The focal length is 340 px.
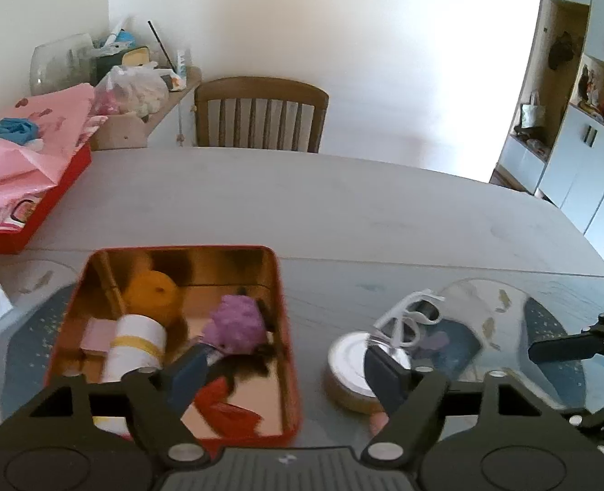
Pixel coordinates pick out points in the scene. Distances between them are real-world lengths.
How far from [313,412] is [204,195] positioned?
349mm

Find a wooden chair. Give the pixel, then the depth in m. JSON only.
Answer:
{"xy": [262, 113], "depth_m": 1.131}

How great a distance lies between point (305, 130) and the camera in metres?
1.153

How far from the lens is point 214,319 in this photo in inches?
10.40

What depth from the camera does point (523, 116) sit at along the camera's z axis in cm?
247.0

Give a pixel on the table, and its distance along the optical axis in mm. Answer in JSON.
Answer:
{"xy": [335, 204], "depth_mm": 505}

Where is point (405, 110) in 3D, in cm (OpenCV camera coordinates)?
(40.3, -52.7, 120.8)

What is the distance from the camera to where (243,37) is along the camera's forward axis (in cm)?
99.7

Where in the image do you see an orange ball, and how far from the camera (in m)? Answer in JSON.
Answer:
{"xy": [152, 295], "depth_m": 0.260}

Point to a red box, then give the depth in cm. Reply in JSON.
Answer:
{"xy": [17, 226], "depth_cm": 25.4}

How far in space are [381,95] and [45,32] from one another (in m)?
1.110

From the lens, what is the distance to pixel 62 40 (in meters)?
0.527

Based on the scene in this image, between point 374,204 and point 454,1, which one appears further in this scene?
point 454,1

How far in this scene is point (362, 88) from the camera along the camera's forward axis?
45.26 inches

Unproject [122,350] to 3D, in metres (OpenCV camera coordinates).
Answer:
(-0.133, 0.076, 0.218)

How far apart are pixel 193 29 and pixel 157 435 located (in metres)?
1.236

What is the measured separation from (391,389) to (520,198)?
28.93 inches

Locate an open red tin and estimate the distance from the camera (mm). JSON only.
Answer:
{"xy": [280, 314], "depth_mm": 263}

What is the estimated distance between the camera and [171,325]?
0.297 m

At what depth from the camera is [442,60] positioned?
107.7 cm

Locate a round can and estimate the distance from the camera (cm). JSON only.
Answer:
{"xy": [348, 368], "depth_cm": 26.0}

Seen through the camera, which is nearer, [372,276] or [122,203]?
[372,276]
